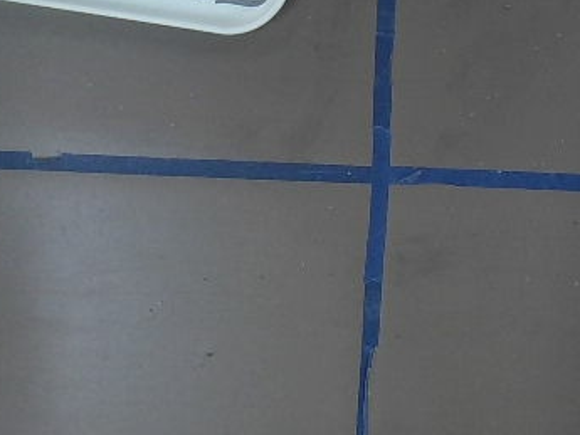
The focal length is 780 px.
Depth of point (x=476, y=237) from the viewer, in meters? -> roughly 0.437 m
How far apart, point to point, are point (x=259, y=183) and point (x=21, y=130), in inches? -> roughly 5.1 in
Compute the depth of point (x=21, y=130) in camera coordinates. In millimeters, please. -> roughly 442 mm
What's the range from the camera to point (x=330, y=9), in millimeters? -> roughly 418 mm
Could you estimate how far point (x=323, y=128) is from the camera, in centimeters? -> roughly 43.1 cm
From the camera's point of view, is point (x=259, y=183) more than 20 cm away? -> yes
